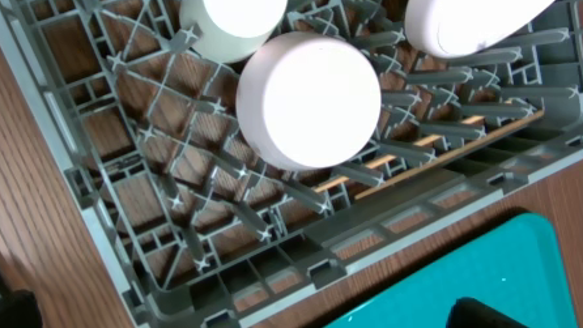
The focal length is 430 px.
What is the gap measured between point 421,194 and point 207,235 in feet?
0.679

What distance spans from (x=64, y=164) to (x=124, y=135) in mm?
101

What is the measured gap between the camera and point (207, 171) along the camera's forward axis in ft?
1.286

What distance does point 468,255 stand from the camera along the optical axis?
52.4 centimetres

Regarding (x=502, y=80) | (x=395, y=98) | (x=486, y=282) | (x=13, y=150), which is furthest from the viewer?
(x=486, y=282)

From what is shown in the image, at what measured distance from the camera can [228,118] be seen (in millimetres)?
388

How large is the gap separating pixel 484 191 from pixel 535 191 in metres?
0.198

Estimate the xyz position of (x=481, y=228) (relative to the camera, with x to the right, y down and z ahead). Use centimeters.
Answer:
(22.3, 7.6, 52.8)

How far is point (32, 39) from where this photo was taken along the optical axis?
282 mm

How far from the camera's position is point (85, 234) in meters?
0.368

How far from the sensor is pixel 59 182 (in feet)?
1.155

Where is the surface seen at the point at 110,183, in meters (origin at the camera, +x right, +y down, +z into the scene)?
(-0.154, 0.017, 0.347)

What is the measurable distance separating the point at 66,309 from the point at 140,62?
9.32 inches

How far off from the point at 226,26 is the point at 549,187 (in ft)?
1.549

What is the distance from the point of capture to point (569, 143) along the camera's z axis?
1.443ft

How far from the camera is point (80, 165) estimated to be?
27.9cm

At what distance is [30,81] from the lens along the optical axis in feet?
0.806

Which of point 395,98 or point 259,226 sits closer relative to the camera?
point 259,226

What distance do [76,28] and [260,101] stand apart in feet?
0.550

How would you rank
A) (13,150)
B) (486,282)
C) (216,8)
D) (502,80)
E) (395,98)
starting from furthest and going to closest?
(486,282) → (502,80) → (395,98) → (13,150) → (216,8)

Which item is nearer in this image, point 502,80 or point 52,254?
point 52,254

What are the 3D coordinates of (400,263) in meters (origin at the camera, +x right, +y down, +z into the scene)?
(0.122, 0.112, 0.495)

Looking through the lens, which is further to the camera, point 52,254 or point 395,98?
point 395,98
